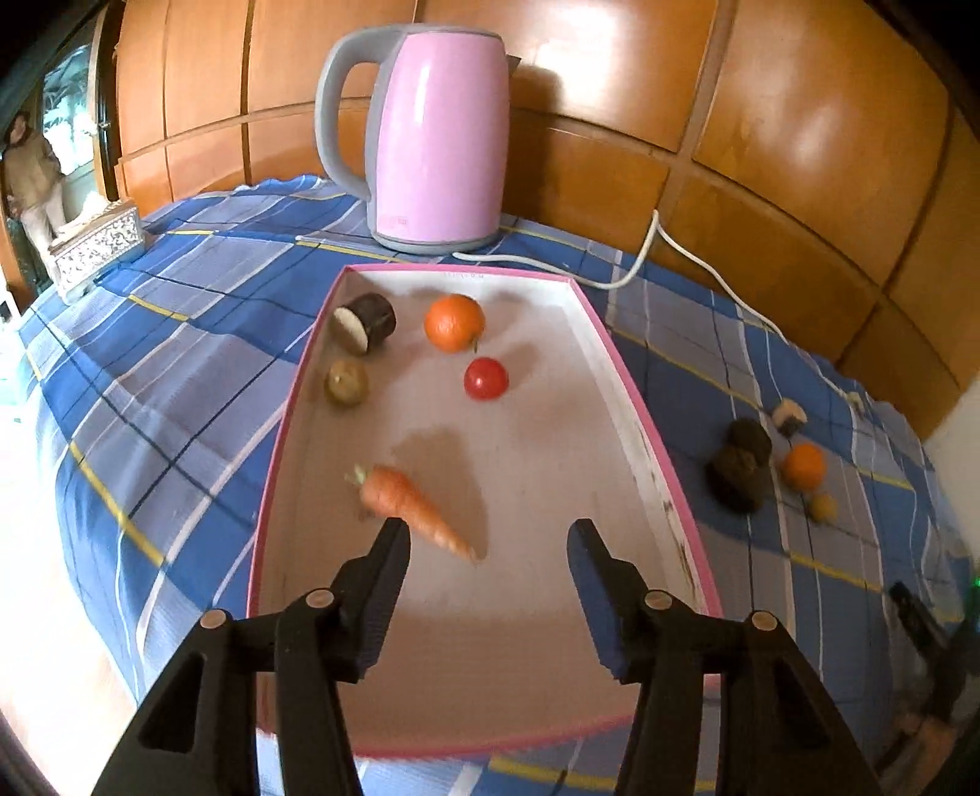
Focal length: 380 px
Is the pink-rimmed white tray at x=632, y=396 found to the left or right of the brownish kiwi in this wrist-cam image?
right
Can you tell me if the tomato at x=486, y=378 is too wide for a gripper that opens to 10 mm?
Yes.
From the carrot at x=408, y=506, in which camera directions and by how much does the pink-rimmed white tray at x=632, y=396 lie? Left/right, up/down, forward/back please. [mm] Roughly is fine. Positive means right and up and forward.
(+121, +53, +53)
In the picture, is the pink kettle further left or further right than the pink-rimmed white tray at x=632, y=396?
left
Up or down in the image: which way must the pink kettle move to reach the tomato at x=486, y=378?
down
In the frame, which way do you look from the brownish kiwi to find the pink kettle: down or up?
up
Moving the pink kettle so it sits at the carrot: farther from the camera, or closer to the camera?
closer
